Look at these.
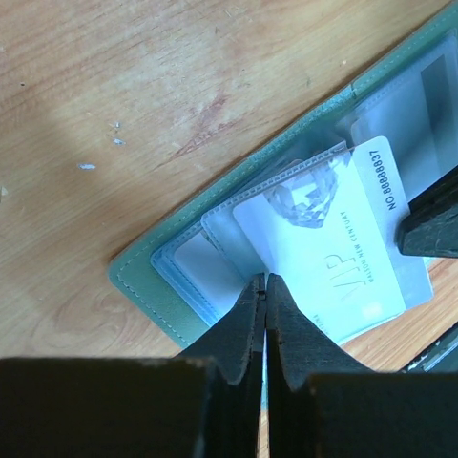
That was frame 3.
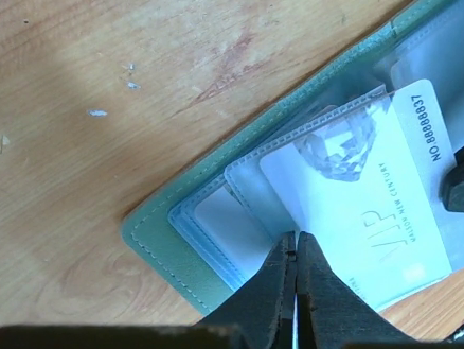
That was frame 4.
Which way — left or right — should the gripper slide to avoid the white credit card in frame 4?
left
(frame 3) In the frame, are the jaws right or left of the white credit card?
left
